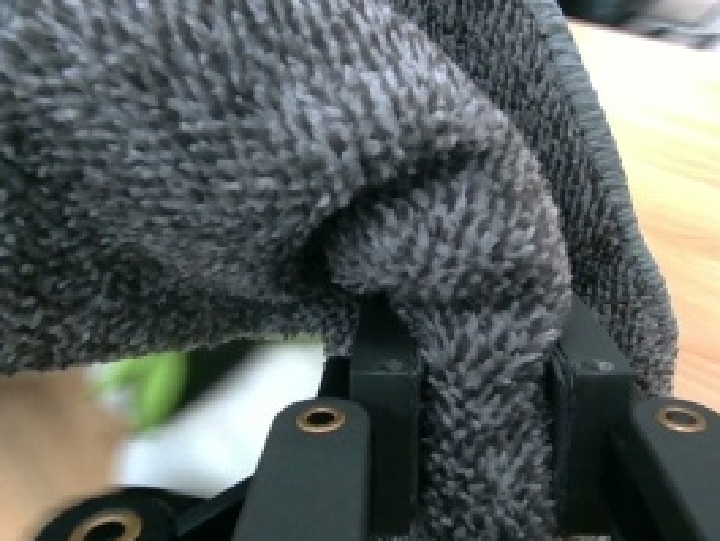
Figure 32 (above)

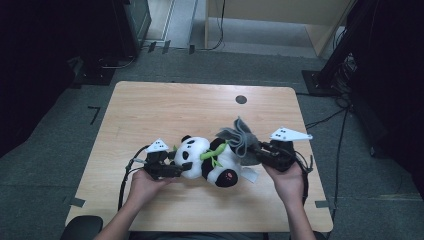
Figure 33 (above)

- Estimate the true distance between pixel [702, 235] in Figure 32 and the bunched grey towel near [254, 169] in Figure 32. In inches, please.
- 12.2 in.
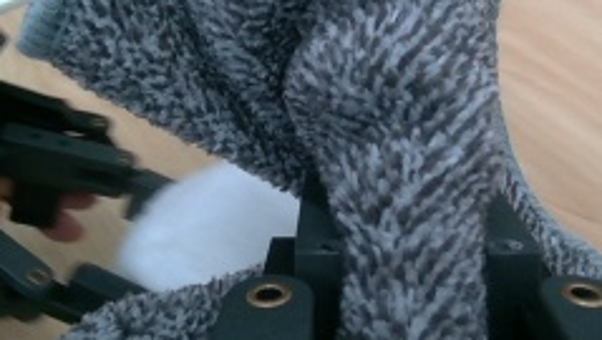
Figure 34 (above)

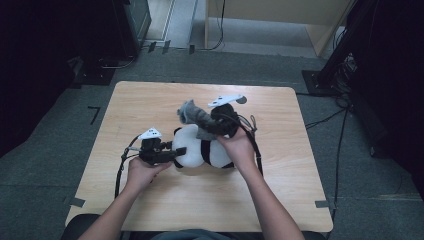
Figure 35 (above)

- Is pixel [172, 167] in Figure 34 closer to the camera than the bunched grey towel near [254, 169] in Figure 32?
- Nope.
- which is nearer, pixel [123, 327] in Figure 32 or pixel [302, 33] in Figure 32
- Pixel [302, 33] in Figure 32.
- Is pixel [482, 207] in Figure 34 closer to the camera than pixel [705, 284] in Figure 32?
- Yep.
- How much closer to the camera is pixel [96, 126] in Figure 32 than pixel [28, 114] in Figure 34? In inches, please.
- 5.7 in.
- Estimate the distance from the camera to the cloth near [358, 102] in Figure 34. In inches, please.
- 3.1 in.
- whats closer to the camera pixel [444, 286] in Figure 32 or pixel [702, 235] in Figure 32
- Pixel [444, 286] in Figure 32.
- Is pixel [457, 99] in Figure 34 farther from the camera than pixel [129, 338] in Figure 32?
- Nope.
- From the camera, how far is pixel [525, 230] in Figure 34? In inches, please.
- 3.1 in.
